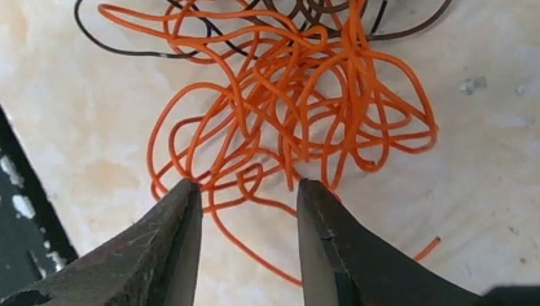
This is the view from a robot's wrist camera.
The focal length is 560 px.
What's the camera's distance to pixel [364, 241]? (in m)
Approx. 0.101 m

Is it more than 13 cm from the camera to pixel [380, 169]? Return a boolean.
True

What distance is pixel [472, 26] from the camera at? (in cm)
Approx. 18.3 cm

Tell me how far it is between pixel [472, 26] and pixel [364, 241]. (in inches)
Approx. 4.4 in

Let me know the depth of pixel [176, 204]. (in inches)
Approx. 4.8 in

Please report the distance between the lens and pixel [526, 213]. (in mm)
Approx. 184 mm

